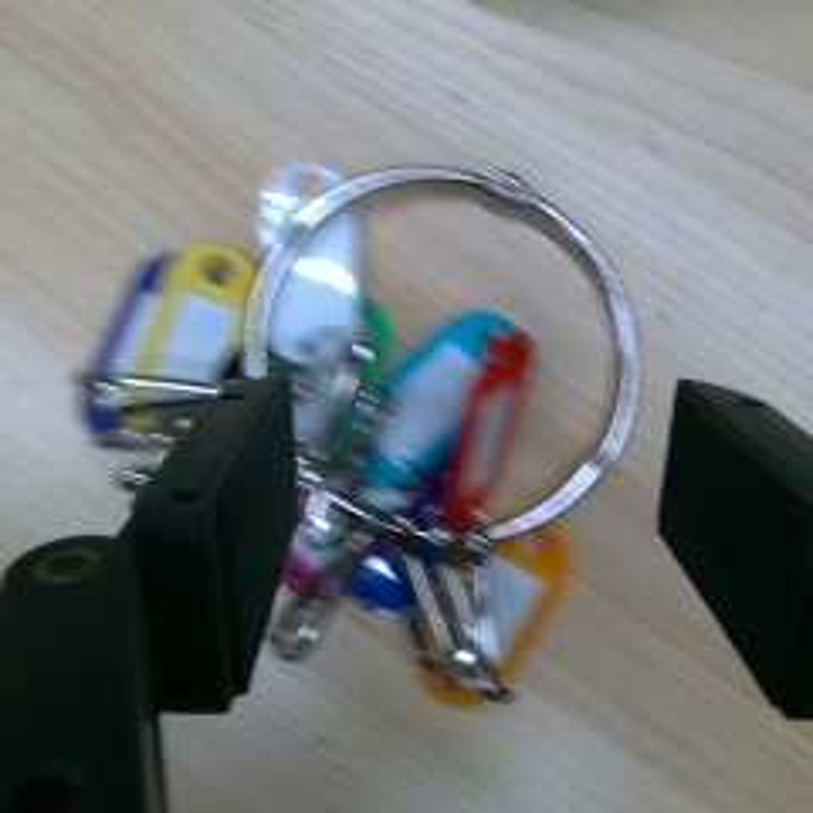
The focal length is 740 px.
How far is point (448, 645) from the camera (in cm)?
16.3
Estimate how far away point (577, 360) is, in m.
0.17
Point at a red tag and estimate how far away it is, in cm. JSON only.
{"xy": [496, 398], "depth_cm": 15.6}
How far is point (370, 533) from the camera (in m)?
0.16
